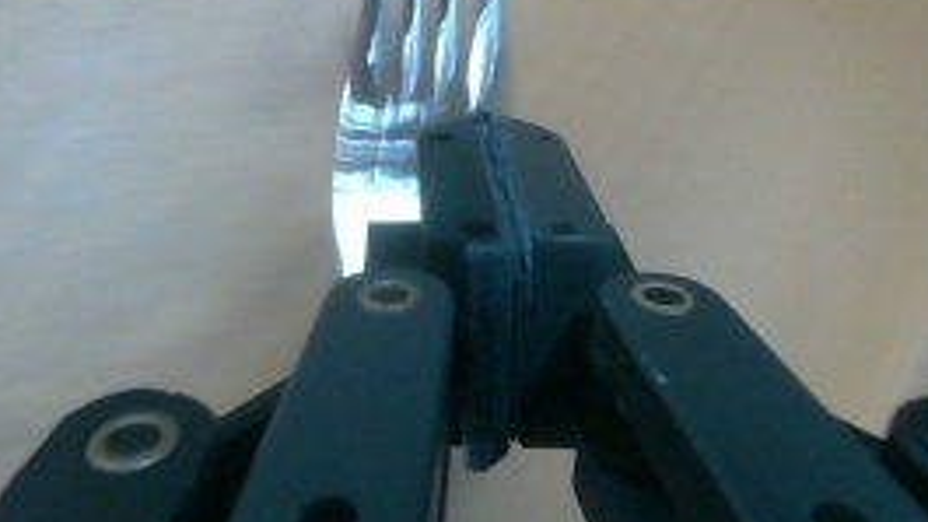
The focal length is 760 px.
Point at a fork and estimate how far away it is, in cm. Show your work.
Position in the image: (418, 92)
Edges: (348, 77), (486, 98)
Apparent size = sqrt((486 - 348)^2 + (98 - 77)^2) = 140 px
Actual size ≈ 2.3 cm
Depth = focal length * actual size / apparent size = 760 * 2.3 / 140 = 12.5 cm
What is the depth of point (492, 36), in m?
0.134
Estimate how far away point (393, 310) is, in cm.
7.6
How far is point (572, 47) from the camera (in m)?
0.140
